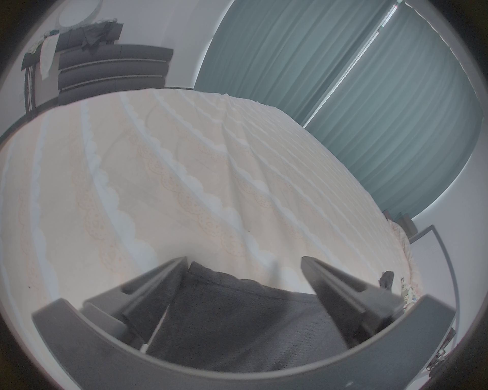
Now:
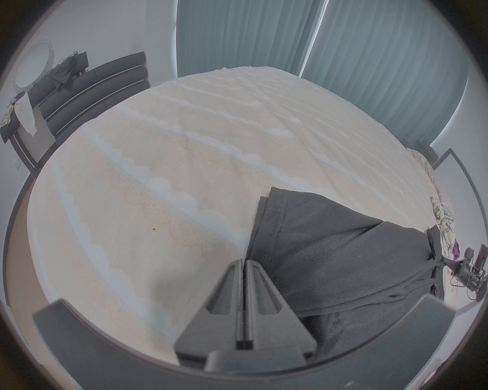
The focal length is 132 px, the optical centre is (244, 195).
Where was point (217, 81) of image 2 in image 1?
[204, 105]
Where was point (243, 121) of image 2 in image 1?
[182, 172]
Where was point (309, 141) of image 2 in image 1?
[264, 226]
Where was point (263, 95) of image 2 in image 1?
[243, 138]
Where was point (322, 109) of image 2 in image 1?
[309, 171]
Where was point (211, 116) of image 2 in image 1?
[147, 153]
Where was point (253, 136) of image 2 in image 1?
[176, 204]
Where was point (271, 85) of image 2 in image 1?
[264, 128]
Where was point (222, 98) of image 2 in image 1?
[186, 129]
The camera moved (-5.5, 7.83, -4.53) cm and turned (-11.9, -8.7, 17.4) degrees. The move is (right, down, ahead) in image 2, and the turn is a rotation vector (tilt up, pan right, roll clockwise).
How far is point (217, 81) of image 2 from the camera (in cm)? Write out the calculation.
In image 1: (204, 105)
Lens distortion: too large to triangulate
Depth by eye ≈ 29.7 cm
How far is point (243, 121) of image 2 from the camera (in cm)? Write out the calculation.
In image 1: (182, 172)
Lens distortion: too large to triangulate
Depth by eye ≈ 18.6 cm
